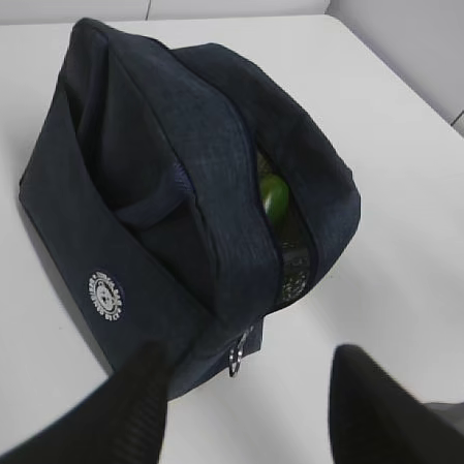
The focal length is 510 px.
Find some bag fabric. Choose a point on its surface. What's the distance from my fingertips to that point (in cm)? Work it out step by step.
Where the fingertips would meet: at (252, 381), depth ≈ 12.0 cm
Bag fabric: at (159, 142), depth ≈ 27.4 cm
Ahead = object depth - fingertip depth = 27.4 - 12.0 = 15.4 cm
Right of the fingertips ≈ -4.6 cm
Down from the fingertips ≈ -8.3 cm
Total distance = √(ahead² + right² + down²) = √(15.4² + (-4.6)² + (-8.3)²) = 18.1 cm
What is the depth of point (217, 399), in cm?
40.2
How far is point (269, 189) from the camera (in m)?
0.35
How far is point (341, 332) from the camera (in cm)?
48.9
